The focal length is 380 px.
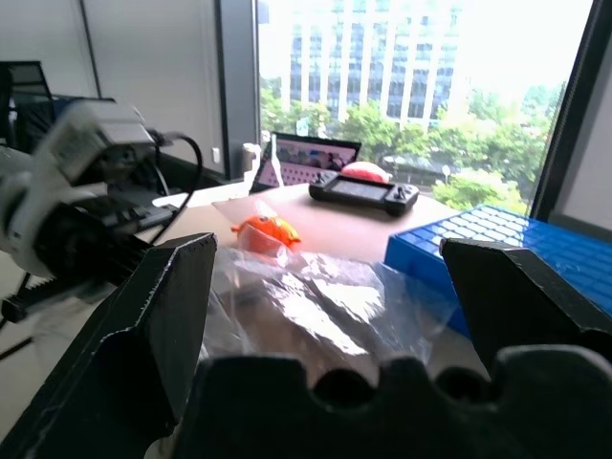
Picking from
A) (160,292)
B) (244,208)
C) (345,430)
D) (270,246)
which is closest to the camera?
(345,430)

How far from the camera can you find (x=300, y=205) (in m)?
0.709

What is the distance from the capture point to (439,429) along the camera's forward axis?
0.043m

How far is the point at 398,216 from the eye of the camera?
2.204 ft

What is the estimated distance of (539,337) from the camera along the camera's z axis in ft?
0.212

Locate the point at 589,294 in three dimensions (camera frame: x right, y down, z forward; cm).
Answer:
(26.6, 6.0, 34.4)

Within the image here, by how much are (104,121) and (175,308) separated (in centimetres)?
17.4

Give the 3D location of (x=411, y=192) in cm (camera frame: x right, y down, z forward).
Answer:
(21.0, -6.8, 71.8)

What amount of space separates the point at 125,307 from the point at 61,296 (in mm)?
190

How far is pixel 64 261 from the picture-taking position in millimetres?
224

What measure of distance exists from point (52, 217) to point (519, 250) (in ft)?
0.801

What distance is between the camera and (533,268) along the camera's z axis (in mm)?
71

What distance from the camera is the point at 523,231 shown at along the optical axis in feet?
1.639

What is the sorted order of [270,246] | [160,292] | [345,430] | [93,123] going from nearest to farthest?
[345,430]
[160,292]
[93,123]
[270,246]

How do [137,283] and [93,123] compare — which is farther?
[93,123]

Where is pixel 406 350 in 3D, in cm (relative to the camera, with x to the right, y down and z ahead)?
(8.6, 10.0, 30.8)

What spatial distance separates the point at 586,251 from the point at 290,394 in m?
0.520

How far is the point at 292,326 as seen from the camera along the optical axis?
1.084ft

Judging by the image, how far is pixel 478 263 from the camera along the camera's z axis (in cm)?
8.4

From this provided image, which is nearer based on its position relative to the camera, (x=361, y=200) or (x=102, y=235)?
(x=102, y=235)

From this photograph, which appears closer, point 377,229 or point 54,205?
point 54,205

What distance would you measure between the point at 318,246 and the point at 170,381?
46.3cm

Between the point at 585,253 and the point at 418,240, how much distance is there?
200 mm
